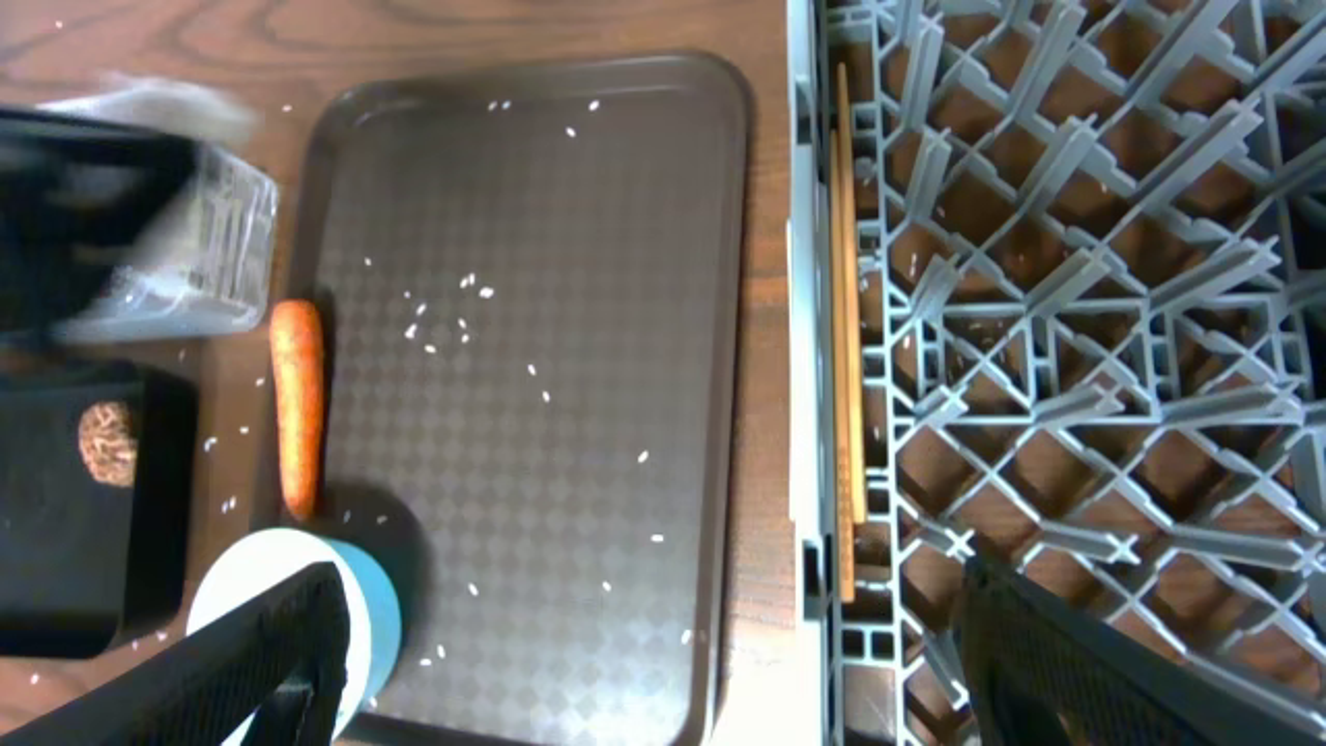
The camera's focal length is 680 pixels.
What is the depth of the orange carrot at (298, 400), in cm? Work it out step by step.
Physical span ≈ 13.5 cm
Edge pixels: (295, 301), (302, 518)
Span in the image = √((302 - 295)² + (518 - 301)²) = 217 px
Distance = focal length × physical span / span in the image = 680 × 13.5 / 217 = 42.3 cm
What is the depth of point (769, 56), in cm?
39.4
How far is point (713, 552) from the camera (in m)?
0.352
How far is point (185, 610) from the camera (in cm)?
43.3
